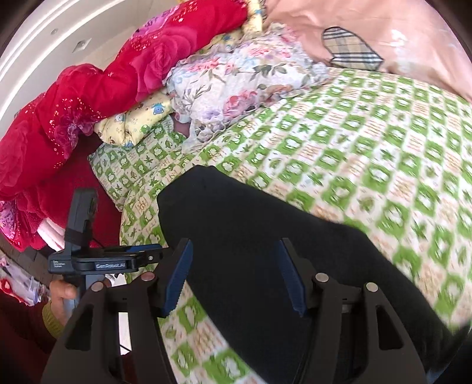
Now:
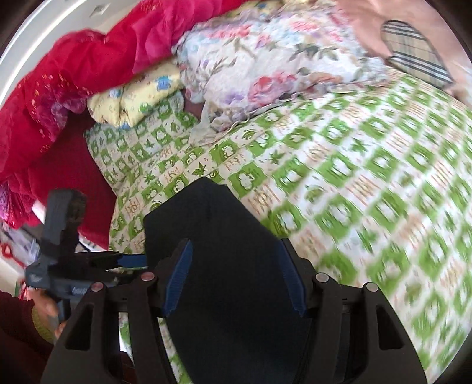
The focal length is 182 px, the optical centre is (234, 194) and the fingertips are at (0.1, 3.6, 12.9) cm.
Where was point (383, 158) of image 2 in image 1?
[322, 131]
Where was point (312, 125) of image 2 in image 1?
[270, 123]
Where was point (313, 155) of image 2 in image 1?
[272, 141]
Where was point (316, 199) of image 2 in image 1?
[276, 165]
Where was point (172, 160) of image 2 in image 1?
[170, 167]
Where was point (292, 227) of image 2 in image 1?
[263, 184]
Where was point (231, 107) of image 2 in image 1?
[211, 121]
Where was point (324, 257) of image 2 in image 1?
[287, 195]
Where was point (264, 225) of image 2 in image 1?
[245, 185]
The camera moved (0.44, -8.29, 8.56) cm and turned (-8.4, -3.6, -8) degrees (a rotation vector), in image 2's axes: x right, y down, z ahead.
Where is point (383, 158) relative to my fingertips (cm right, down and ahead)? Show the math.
Same point in image 1: (322, 131)
Lens distortion: large, but it has little effect on this depth
Corrected for the turn = (322, 131) rotated by (8.4, 3.6, 8) degrees = (353, 112)
Parallax in y = 112 - 158 = -46 px
Pixels from centre = 112 - 194 = -82 px
Depth = (focal length * move down - pixels from centre * move ahead) / parallax = (182 * (-8.29) - (-82) * 8.56) / (-46) = (-1508.78 - (-701.92)) / (-46) = -806.86 / (-46) = 17.5 cm
Right of the camera ≈ 19.5 cm
Down from the camera ≈ -4.8 cm
Offset = (right, down, depth) - fingertips = (19.5, -4.8, 17.5) - (0.1, 3.6, 12.9) = (19.4, -8.4, 4.6) cm
Between the fingers? no
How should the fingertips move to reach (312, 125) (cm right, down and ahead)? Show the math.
Same point in image 1: (270, 123)
Lens distortion: large, but it has little effect on this depth
Corrected for the turn = (270, 123) rotated by (8.4, 3.6, 8) degrees = (297, 96)
Parallax in y = 96 - 125 = -29 px
Pixels from centre = 96 - 194 = -98 px
Depth = (focal length * move down - pixels from centre * move ahead) / parallax = (182 * (-8.29) - (-98) * 8.56) / (-29) = (-1508.78 - (-838.88)) / (-29) = -669.9 / (-29) = 23.1 cm
Right of the camera ≈ 11.3 cm
Down from the camera ≈ -9.9 cm
Offset = (right, down, depth) - fingertips = (11.3, -9.9, 23.1) - (0.1, 3.6, 12.9) = (11.2, -13.5, 10.2) cm
Between the fingers? no
